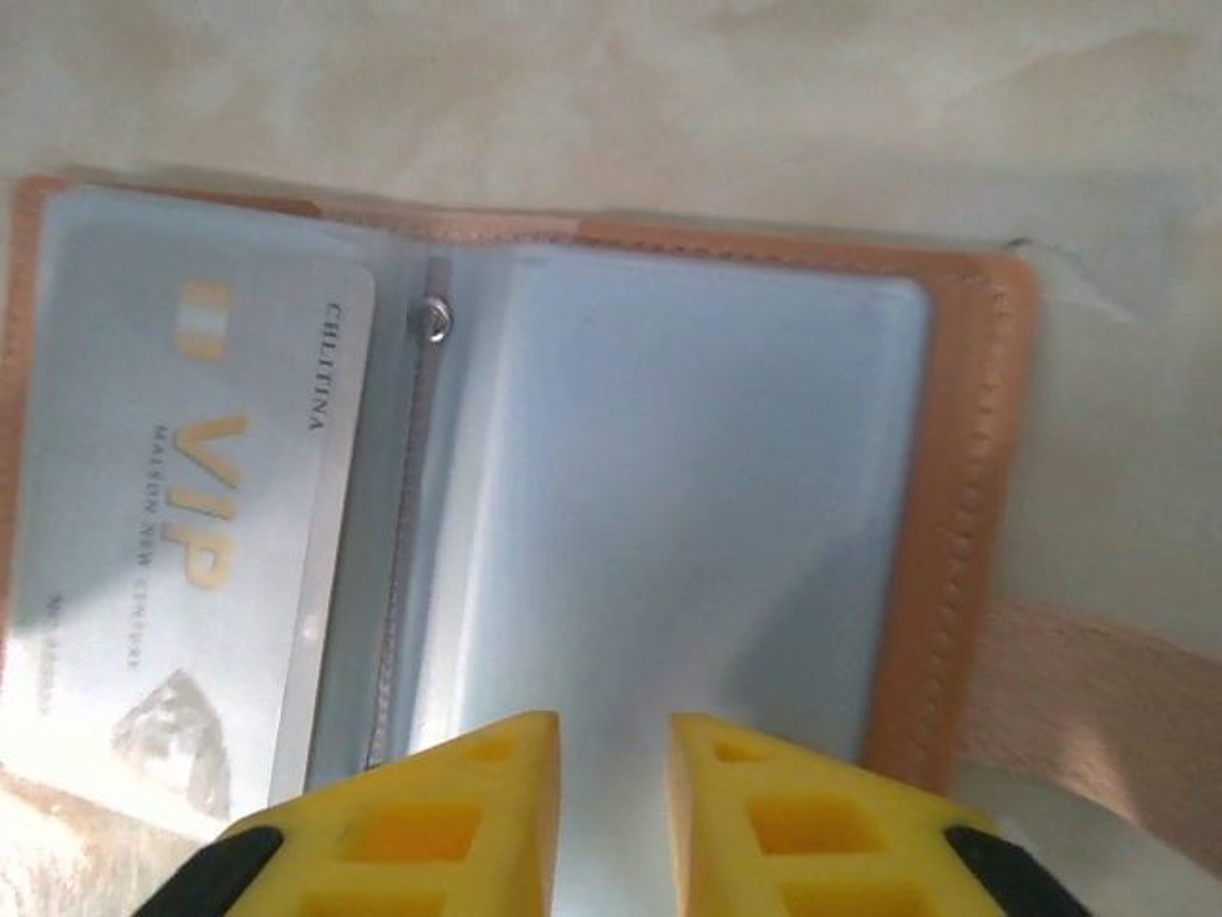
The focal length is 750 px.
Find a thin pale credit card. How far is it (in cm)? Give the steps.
Location: (201, 335)
Edge pixels: (128, 814), (217, 207)
Apparent size = sqrt((217 - 128)^2 + (814 - 207)^2) = 613 px
Actual size ≈ 9.6 cm
Distance from the camera = focal length * actual size / apparent size = 750 * 9.6 / 613 = 11.7 cm
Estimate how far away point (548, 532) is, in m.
0.102
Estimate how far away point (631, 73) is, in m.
0.105
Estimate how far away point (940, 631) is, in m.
0.095
